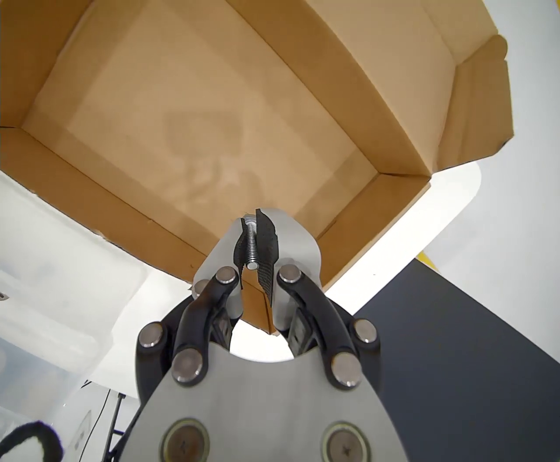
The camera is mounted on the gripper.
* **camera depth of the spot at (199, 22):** 170 millimetres
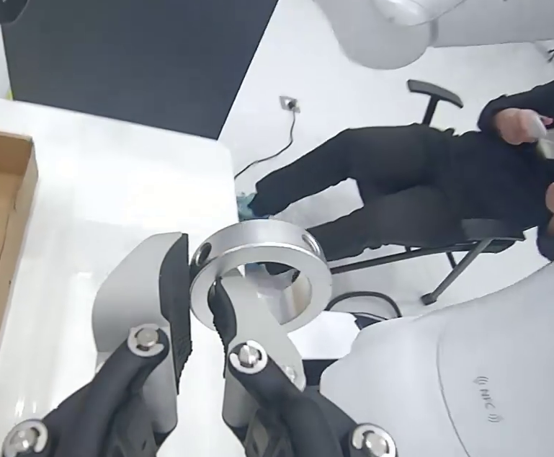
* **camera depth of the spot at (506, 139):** 1072 millimetres
